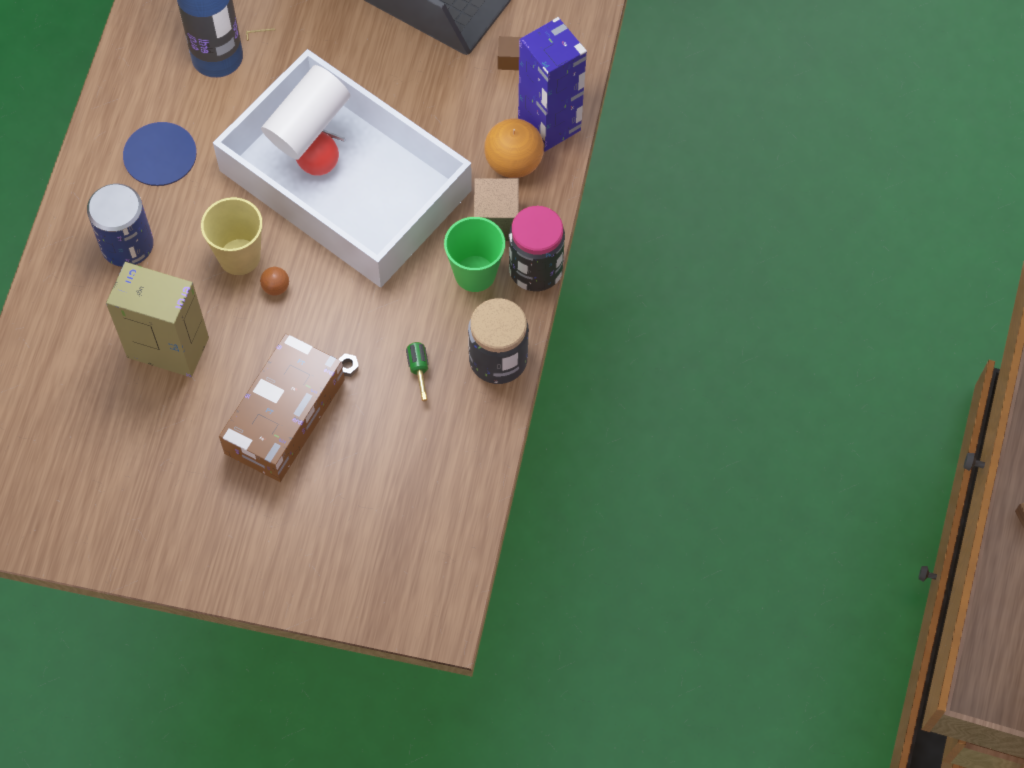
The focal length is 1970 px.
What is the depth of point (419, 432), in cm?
263.9
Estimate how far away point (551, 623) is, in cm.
339.2
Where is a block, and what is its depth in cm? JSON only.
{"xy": [508, 53], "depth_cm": 285.4}
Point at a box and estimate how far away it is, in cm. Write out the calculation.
Location: (282, 407)
Opposite edges: (246, 464), (317, 350)
Apparent size = sqrt((317 - 246)**2 + (464 - 350)**2) = 134 px
Real size ~ 17.8 cm
Depth = focal length * real size / apparent size = 1970 * 17.8 / 134 = 261.7 cm
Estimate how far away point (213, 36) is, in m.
2.781
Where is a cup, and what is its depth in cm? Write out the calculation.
Location: (234, 234)
Opposite edges: (231, 198), (231, 273)
Apparent size = 273 - 198 = 75 px
Real size ~ 10.3 cm
Depth = focal length * real size / apparent size = 1970 * 10.3 / 75 = 270.5 cm
